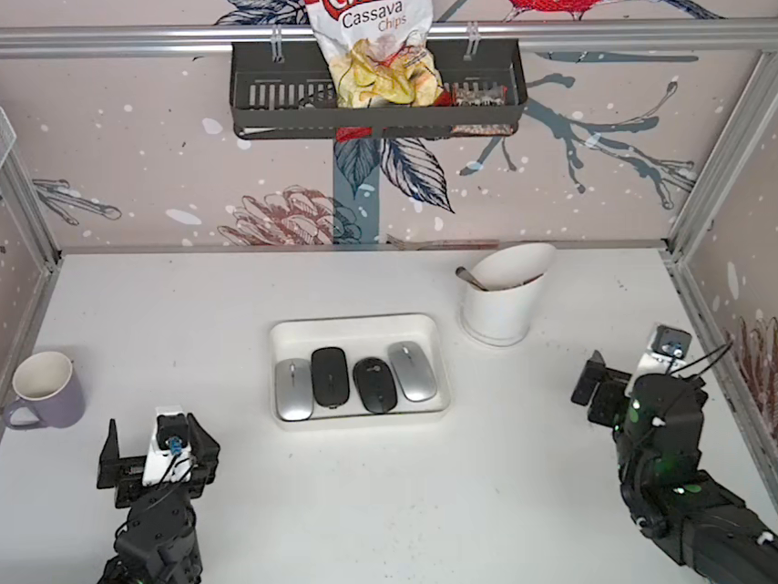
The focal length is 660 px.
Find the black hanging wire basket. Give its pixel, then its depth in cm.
(281, 90), 95.0 cm
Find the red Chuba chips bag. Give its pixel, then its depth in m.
(380, 54), 0.867 m
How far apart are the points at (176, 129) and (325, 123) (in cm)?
29.8
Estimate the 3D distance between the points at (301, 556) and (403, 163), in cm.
66.9
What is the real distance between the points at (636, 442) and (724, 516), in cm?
10.2
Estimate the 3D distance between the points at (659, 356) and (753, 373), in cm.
47.0
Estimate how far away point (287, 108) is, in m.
0.938
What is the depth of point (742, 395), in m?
1.081
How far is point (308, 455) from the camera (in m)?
0.964
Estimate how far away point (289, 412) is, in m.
1.007
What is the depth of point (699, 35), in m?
0.952
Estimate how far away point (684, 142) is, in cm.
113.4
